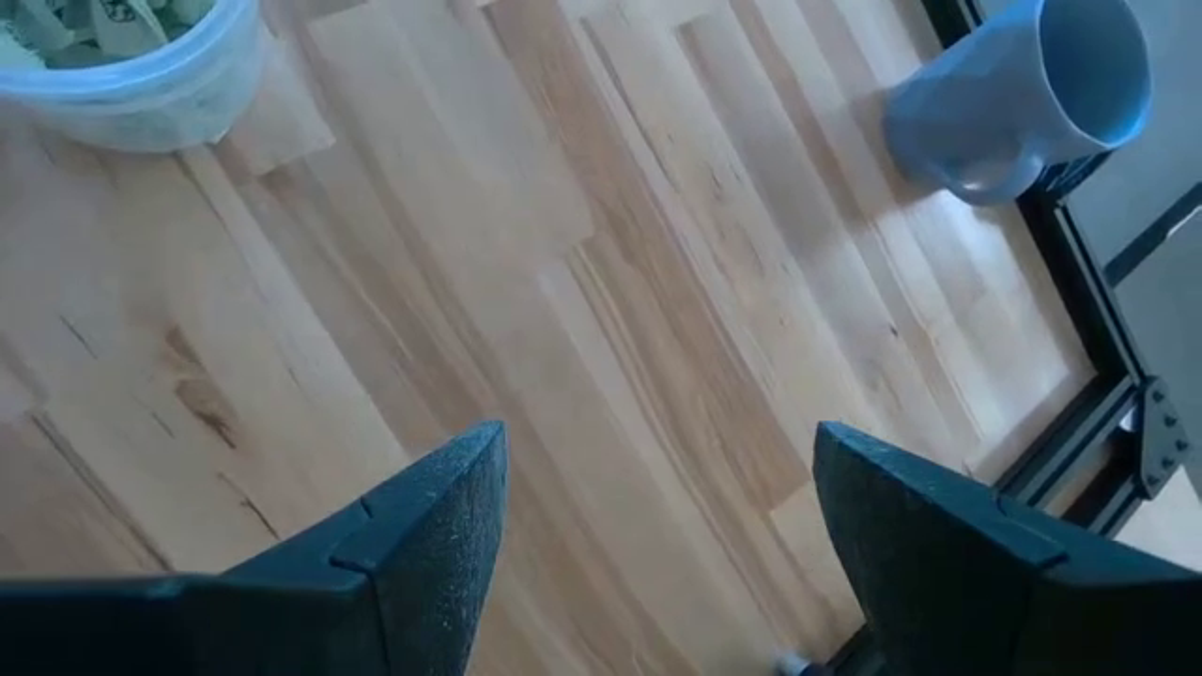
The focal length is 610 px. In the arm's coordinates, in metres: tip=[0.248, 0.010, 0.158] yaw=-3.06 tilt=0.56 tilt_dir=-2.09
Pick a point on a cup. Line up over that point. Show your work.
Cup: at (1028, 100)
Going straight down, the gripper lands at: (504, 415)
Gap right in the image ≈ 0.231 m
Gap up in the image ≈ 0.150 m
Image right, in the arm's axes = (cos(yaw), sin(yaw)) = (cos(-3.06), sin(-3.06)) = (-0.997, -0.082)
Image up, in the arm's axes = (-sin(yaw), cos(yaw)) = (0.082, -0.997)
Move = gap right * image right + gap up * image up = 0.231 * (-0.997, -0.082) + 0.150 * (0.082, -0.997) = (-0.218, -0.168) m
Goal = tip + move = (0.248, 0.010) + (-0.218, -0.168) = (0.030, -0.158) m
Length of the move = sqrt((-0.218)^2 + (-0.168)^2) = 0.275 m
Lined up already (within 0.02 m)? 0.275 >= 0.02, so no
